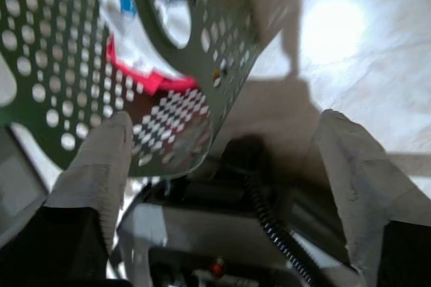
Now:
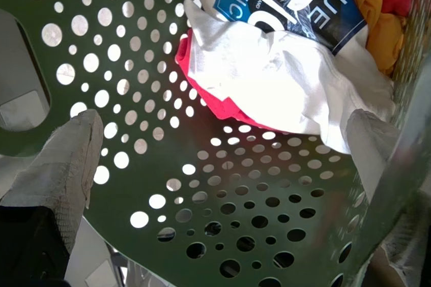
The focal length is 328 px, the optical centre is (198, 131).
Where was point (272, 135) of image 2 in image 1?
[195, 90]
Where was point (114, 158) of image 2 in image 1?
[77, 126]
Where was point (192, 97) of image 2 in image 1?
[128, 84]
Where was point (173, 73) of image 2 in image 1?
[108, 66]
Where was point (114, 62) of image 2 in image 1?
[60, 58]
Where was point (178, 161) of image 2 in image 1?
[129, 124]
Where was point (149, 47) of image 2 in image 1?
[84, 48]
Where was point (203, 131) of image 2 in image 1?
[145, 108]
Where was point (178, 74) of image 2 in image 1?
[111, 65]
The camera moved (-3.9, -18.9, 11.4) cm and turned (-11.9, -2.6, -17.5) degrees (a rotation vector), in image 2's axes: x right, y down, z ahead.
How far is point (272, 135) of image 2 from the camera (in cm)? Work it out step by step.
Match in image 1: (195, 90)
Lens distortion: small
Without the rotation = (195, 90) rotated by (11.9, 2.6, 17.5) degrees = (234, 22)
Parallax in y = 22 - 135 = -113 px
Pixels from centre = 22 - 131 = -109 px
Depth = (focal length * move down - pixels from centre * move ahead) / parallax = (328 * (-18.9) - (-109) * 11.4) / (-113) = (-6199.2 - (-1242.6)) / (-113) = -4956.6 / (-113) = 43.9 cm
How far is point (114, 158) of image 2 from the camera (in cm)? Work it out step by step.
Match in image 1: (77, 126)
Lens distortion: small
Without the rotation = (77, 126) rotated by (11.9, 2.6, 17.5) degrees = (107, 23)
Parallax in y = 23 - 158 = -135 px
Pixels from centre = 23 - 131 = -108 px
Depth = (focal length * move down - pixels from centre * move ahead) / parallax = (328 * (-18.9) - (-108) * 11.4) / (-135) = (-6199.2 - (-1231.2)) / (-135) = -4968 / (-135) = 36.8 cm
